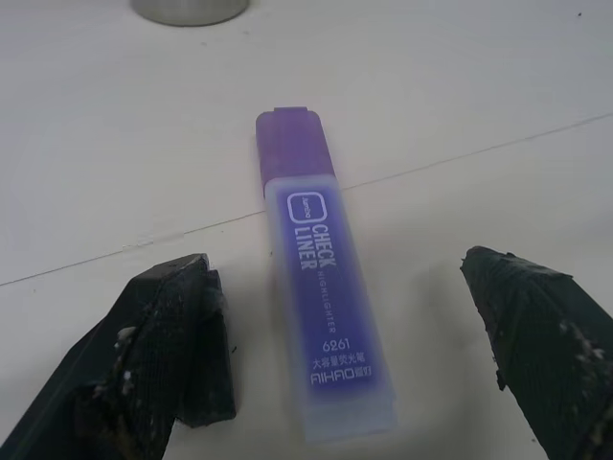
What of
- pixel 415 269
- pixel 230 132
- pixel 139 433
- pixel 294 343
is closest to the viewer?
pixel 139 433

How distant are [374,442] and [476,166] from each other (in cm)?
11.5

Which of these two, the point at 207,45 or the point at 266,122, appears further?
the point at 207,45

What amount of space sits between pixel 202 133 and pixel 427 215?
9.6cm

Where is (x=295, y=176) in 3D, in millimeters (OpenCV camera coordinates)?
(-4, -19, 125)

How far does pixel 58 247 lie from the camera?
125 millimetres

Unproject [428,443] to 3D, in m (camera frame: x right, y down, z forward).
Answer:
(0.031, 0.054, 0.097)

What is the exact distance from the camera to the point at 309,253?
109 millimetres

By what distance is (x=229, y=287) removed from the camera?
11.9 cm

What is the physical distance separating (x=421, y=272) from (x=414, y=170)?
4.9 cm

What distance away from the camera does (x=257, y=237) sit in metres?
0.131

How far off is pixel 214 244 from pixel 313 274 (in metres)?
0.041

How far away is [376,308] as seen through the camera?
11.8 cm

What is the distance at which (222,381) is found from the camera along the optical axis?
9.7 centimetres

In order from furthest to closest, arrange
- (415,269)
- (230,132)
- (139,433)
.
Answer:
1. (230,132)
2. (415,269)
3. (139,433)

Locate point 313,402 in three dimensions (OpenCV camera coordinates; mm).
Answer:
(2, 39, 88)

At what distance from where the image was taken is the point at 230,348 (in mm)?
108

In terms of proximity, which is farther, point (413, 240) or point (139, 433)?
point (413, 240)

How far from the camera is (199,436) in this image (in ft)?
0.311

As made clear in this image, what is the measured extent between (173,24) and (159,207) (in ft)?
0.409

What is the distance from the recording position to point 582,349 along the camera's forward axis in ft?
0.198

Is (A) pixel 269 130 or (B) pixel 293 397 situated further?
(A) pixel 269 130

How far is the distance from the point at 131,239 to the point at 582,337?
4.89 inches
